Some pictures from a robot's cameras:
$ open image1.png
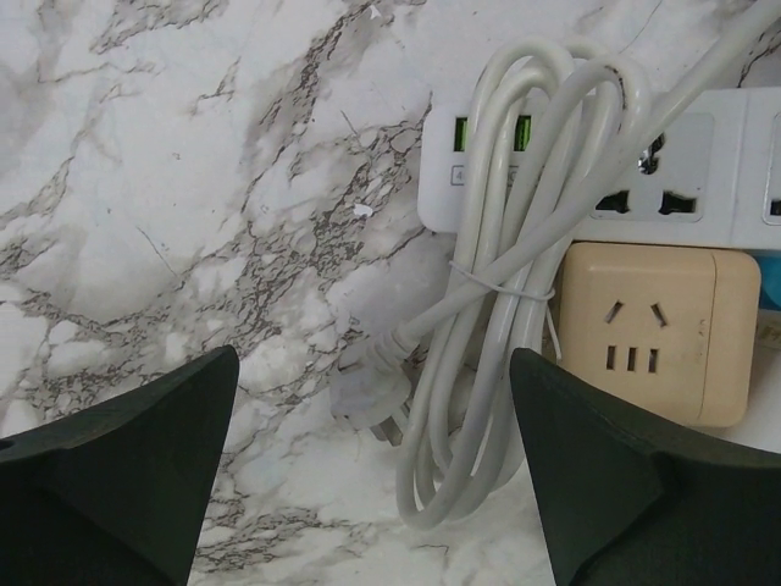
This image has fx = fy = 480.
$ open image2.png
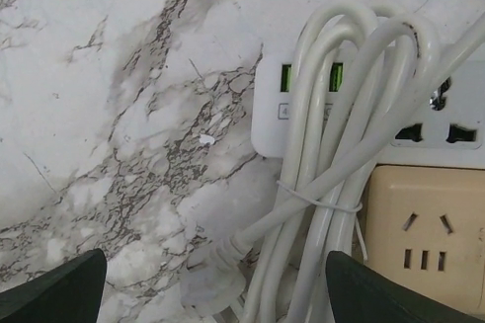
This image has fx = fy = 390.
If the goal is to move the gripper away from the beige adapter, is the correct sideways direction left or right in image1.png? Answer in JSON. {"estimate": "left"}
